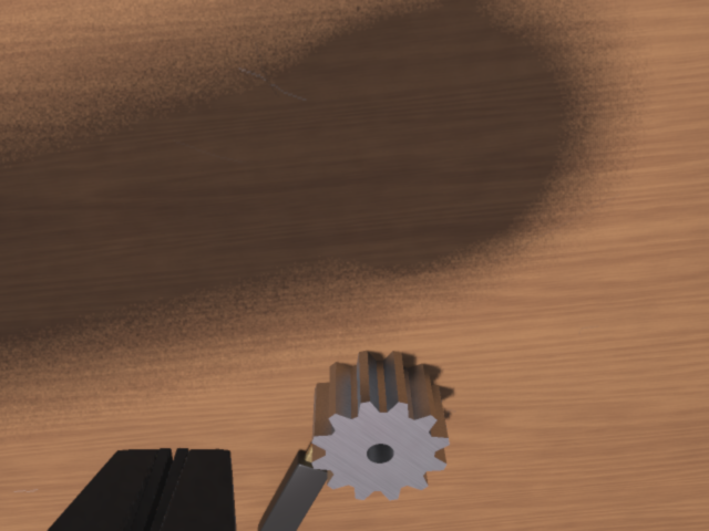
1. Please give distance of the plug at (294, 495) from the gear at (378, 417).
Just about 2.4 inches.
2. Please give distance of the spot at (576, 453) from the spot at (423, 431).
Just about 2.8 inches.
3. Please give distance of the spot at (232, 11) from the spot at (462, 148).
Just about 2.6 inches.
